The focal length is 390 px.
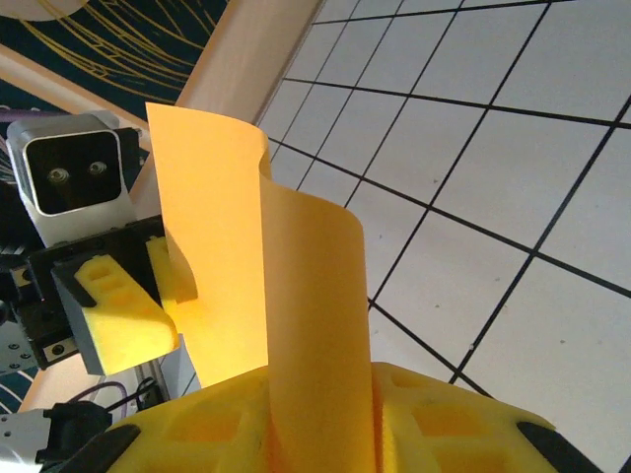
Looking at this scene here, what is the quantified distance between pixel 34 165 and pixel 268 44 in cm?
61.3

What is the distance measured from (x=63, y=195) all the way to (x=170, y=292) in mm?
71

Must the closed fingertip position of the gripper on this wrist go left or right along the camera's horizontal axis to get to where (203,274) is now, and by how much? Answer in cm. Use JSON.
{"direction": "left", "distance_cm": 5.0}

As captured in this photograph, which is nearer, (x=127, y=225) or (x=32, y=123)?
(x=32, y=123)

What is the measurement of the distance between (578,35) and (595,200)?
141 mm

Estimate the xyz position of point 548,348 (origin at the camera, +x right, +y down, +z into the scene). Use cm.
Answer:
(14.7, 6.8, 24.3)

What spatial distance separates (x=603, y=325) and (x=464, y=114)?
0.209 meters

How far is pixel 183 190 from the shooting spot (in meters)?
0.157

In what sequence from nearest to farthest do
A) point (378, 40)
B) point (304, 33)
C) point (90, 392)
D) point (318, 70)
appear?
1. point (378, 40)
2. point (318, 70)
3. point (304, 33)
4. point (90, 392)

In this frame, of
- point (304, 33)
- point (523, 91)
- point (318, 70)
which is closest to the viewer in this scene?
point (523, 91)

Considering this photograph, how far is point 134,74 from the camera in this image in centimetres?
61.4

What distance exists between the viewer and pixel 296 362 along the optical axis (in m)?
0.071

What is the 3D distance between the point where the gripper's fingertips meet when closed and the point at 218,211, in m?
0.079

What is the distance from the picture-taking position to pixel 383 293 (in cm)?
35.1

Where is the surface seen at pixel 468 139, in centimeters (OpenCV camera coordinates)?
(13.5, -8.9, 34.1)

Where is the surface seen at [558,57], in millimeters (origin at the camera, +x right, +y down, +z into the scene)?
(192, -144, 304)

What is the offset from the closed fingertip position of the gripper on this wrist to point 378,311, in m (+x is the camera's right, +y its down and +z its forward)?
(0.054, 0.029, 0.255)

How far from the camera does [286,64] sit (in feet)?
2.162

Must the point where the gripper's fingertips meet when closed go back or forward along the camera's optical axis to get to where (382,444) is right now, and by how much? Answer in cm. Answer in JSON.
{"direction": "back", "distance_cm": 2.3}

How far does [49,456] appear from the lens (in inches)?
16.02

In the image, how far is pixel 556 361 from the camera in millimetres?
238

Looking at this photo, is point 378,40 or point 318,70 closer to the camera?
point 378,40

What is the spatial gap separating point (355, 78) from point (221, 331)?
16.66 inches

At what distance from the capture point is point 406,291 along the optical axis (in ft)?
1.096

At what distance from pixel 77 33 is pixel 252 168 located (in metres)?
0.612

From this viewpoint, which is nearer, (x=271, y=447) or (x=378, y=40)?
(x=271, y=447)

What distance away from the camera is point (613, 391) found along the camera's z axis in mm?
214
